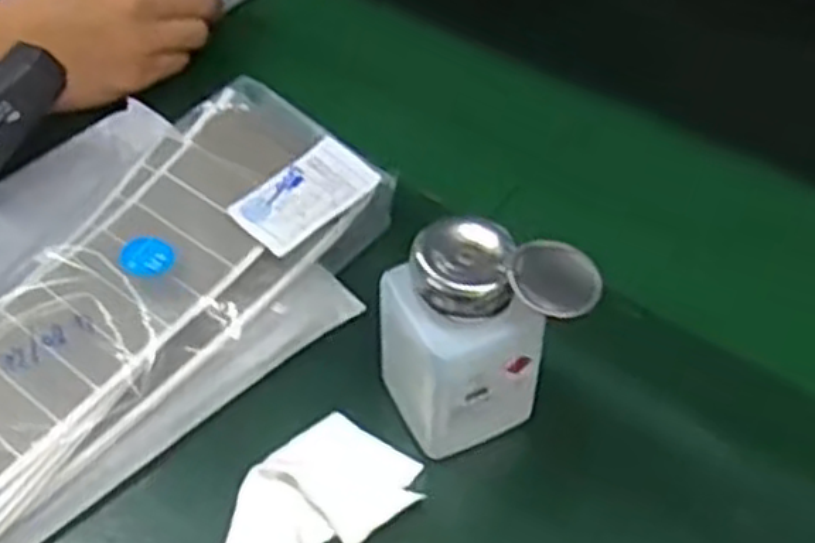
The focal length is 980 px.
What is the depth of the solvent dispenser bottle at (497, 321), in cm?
39.7
